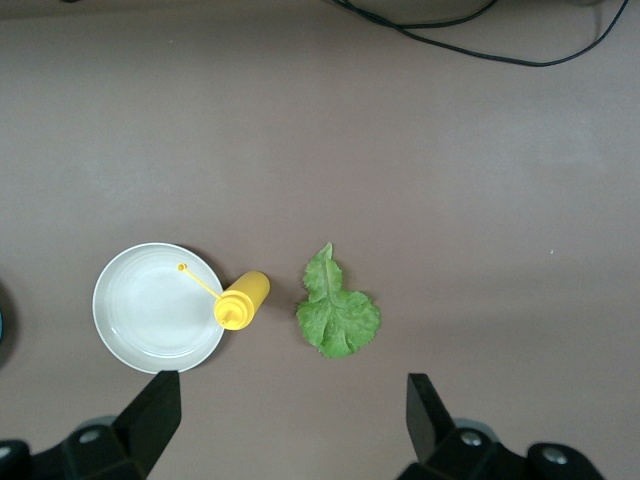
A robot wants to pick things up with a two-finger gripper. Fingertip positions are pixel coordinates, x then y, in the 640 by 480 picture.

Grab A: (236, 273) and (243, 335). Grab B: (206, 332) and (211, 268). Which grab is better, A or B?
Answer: A

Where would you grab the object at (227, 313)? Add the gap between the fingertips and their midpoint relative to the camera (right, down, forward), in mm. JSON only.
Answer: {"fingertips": [[217, 286], [260, 322]], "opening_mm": 67, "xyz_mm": [-100, 75, 464]}

